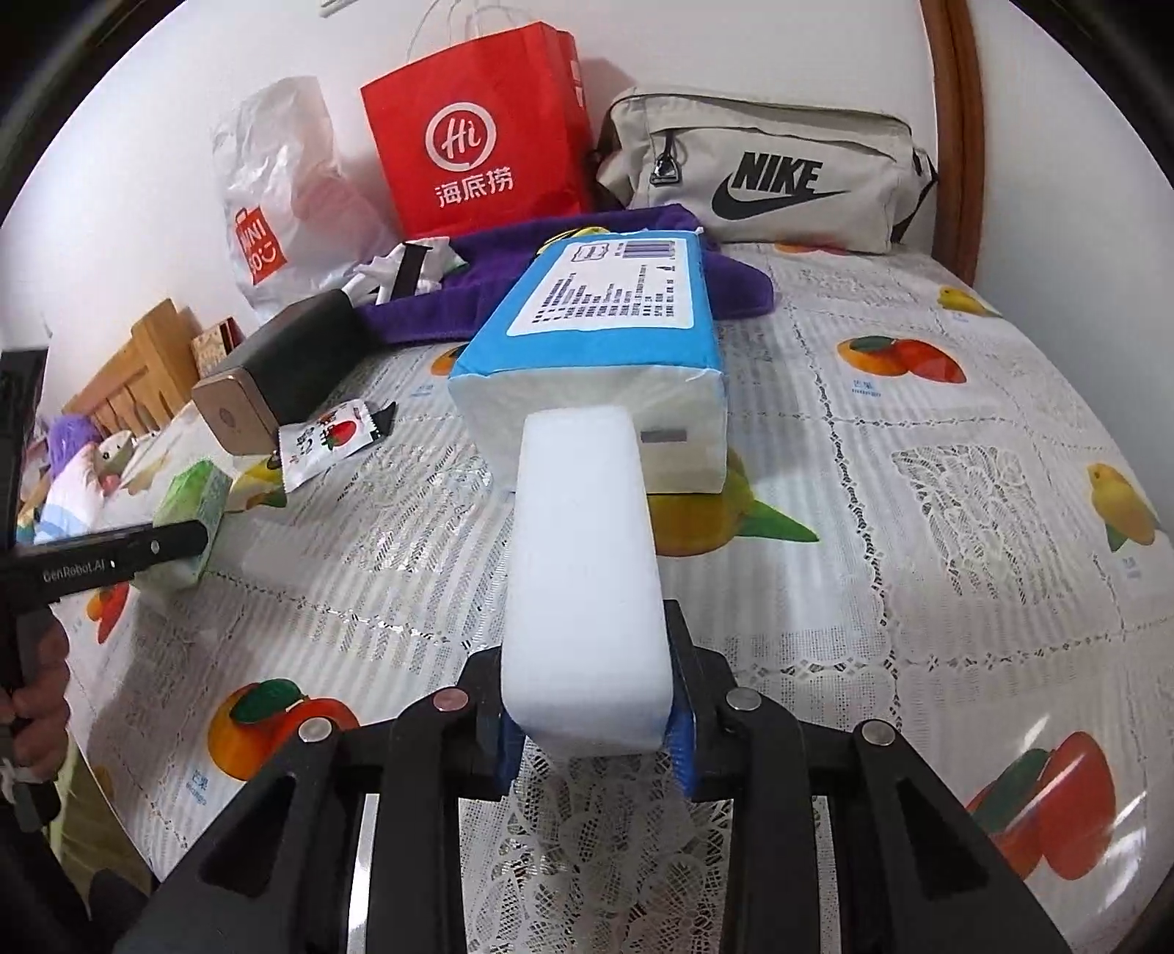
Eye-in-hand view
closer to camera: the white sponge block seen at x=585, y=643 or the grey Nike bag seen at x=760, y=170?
The white sponge block
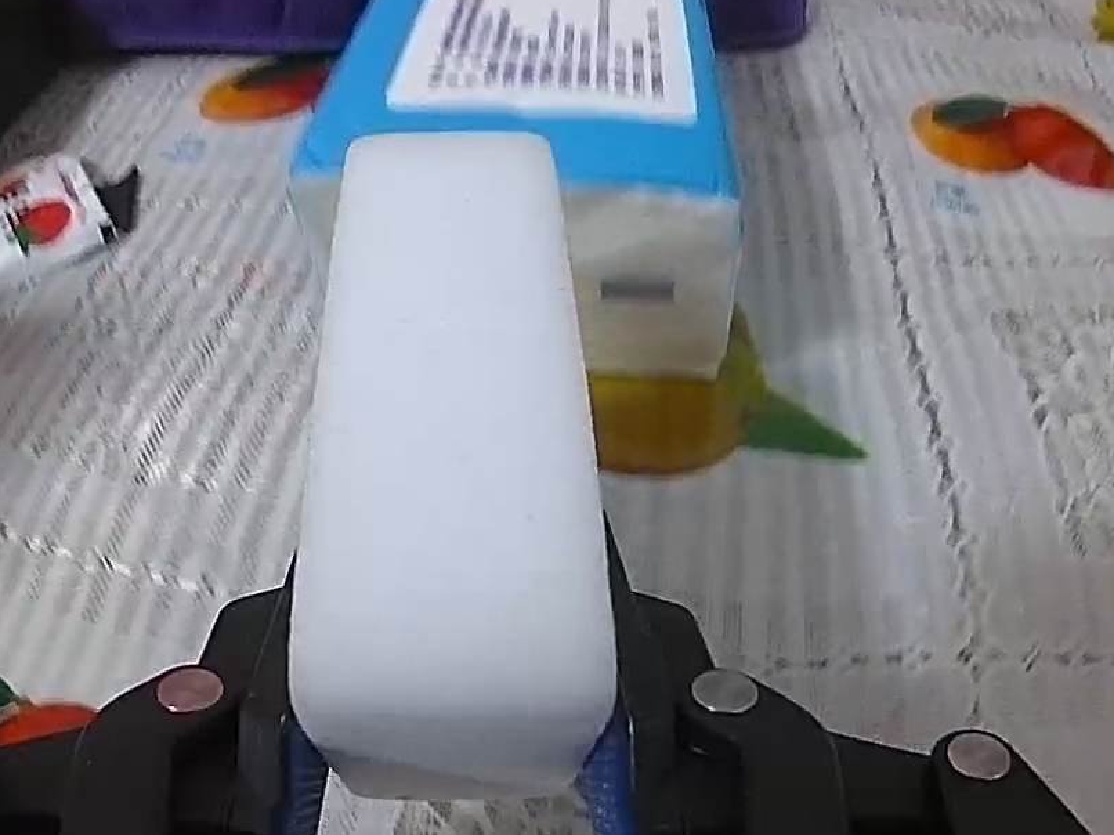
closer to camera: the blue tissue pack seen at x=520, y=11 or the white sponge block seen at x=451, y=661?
The white sponge block
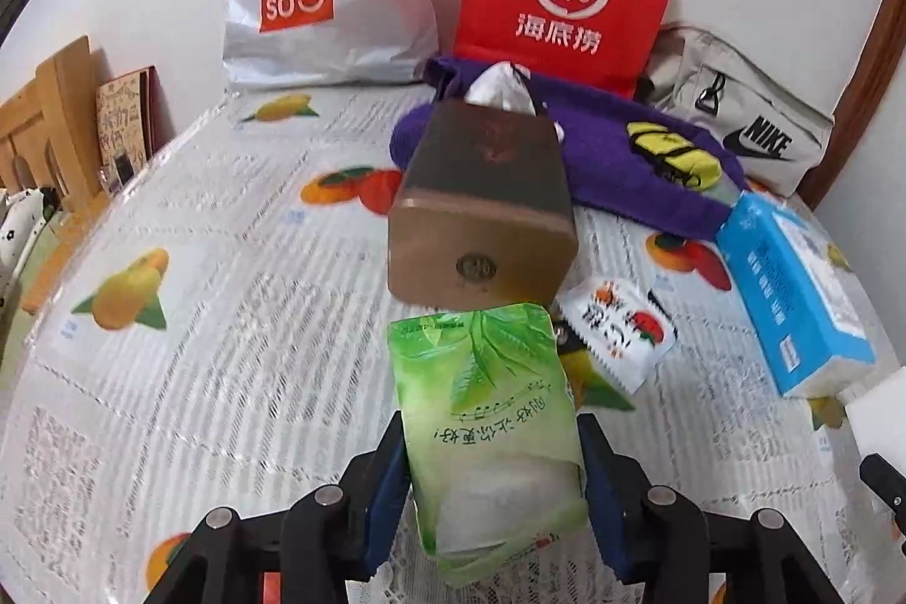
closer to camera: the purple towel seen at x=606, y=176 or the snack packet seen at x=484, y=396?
The snack packet
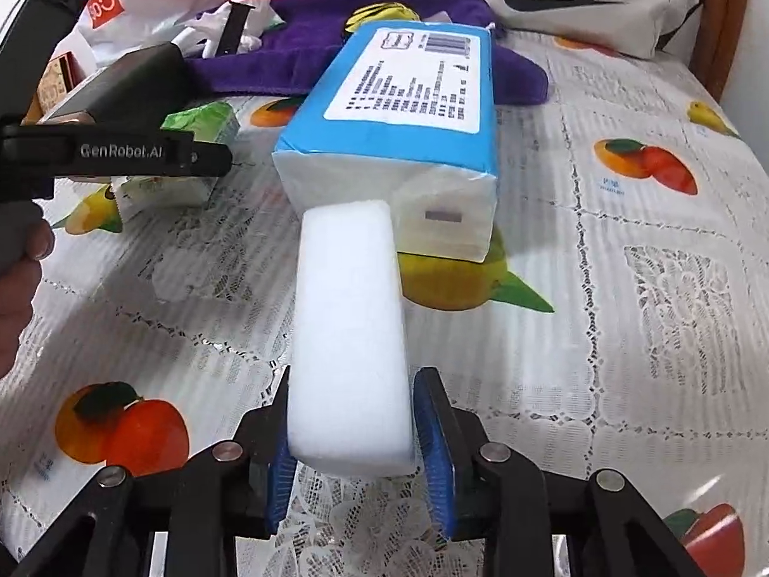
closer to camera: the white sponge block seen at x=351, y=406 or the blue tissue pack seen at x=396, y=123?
The white sponge block
